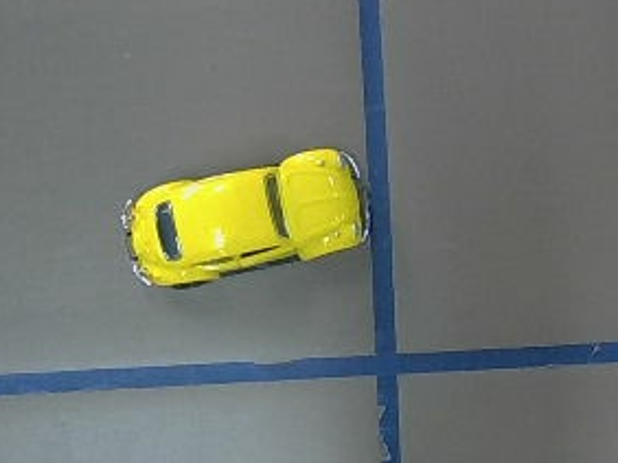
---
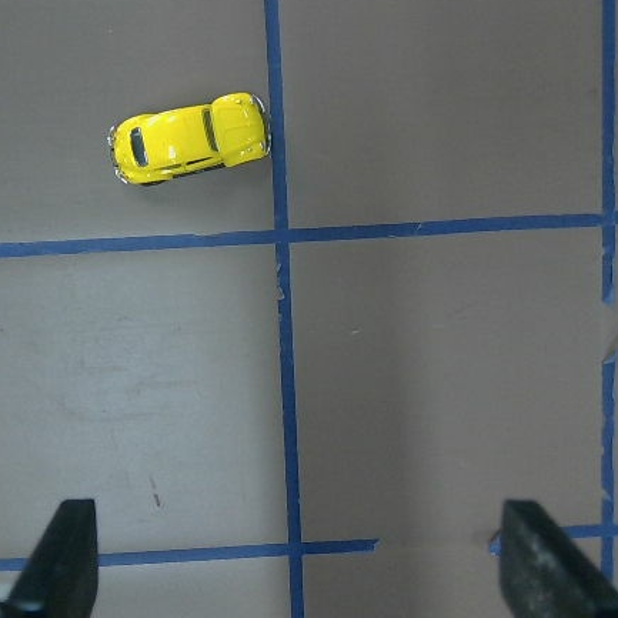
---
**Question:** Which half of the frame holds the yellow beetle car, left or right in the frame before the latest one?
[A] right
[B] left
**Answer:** B

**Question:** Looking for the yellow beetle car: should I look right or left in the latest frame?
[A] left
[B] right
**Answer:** A

